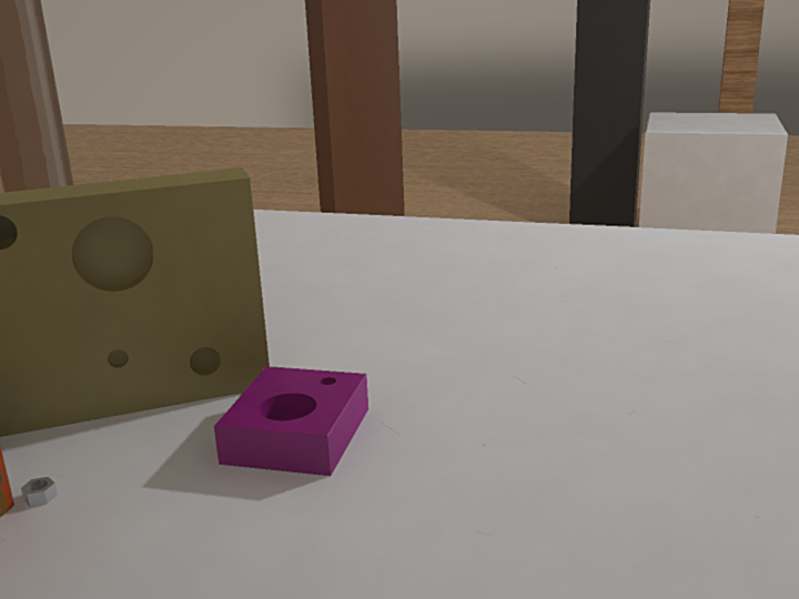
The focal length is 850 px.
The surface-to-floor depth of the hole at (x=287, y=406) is 1.6 centimetres.
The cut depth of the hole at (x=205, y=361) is 0.9 centimetres.
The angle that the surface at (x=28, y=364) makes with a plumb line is 0°.
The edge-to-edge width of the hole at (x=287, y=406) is 3.6 centimetres.
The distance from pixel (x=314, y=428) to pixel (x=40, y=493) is 15.8 centimetres.
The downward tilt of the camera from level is 21°.
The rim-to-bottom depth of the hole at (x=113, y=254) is 1.1 centimetres.
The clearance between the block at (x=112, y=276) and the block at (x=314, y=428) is 2.0 centimetres.
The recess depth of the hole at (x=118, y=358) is 0.5 centimetres.
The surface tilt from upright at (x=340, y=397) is 90°.
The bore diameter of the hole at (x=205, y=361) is 2.1 centimetres.
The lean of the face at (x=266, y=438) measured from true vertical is 0°.
